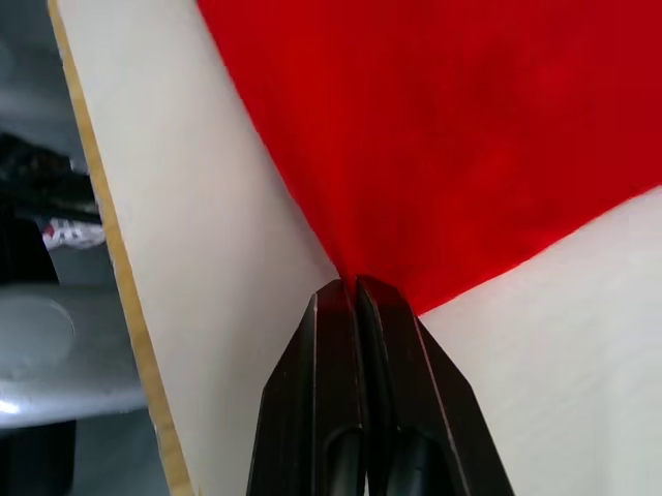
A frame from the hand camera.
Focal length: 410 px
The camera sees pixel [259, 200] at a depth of 123 mm.
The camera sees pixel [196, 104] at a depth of 140 mm.
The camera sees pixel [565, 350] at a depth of 96 mm.
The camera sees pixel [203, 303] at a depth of 120 mm.
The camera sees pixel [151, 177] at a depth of 136 mm.
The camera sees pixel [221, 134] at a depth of 134 mm.
